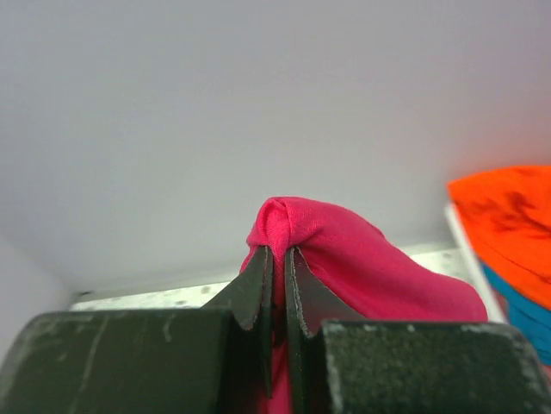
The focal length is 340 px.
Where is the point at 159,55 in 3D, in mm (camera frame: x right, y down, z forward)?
(-164, -209, 448)

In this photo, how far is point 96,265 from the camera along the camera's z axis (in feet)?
2.591

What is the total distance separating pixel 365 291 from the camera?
0.149 m

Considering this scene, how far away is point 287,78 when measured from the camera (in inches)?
18.05

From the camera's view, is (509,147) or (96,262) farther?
(96,262)

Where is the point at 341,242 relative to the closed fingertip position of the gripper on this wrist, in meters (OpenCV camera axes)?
(0.026, -0.005, -0.006)

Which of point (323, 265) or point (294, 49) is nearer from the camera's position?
point (323, 265)

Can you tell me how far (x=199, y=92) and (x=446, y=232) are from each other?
0.500 metres

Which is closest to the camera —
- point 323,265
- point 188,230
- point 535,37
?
point 323,265

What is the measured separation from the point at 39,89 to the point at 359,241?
556 millimetres

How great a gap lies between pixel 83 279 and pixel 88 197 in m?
0.306

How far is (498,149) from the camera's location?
0.514m

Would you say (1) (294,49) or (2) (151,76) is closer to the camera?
(1) (294,49)

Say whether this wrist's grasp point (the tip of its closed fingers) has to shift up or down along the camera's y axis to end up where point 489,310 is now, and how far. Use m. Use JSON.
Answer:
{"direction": "down", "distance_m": 0.106}

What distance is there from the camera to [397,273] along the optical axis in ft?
0.499

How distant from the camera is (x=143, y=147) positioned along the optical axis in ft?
1.801

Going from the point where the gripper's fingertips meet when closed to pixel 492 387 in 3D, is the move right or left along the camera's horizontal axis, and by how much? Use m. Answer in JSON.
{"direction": "right", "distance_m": 0.020}

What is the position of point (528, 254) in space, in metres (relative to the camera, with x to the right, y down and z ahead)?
(0.362, 0.062, 0.492)

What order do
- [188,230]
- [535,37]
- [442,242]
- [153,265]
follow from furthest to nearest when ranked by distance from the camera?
1. [153,265]
2. [188,230]
3. [442,242]
4. [535,37]

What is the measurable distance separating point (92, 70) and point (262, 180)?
0.295 meters

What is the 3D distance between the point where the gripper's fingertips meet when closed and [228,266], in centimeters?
62.8

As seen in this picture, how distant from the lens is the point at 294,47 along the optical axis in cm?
43.0

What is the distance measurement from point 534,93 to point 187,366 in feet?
1.881

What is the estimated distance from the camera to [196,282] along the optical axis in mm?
776

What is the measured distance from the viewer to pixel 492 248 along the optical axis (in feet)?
1.682

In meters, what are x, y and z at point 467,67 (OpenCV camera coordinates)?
(0.240, -0.187, 0.433)

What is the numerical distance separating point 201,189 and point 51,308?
557 mm
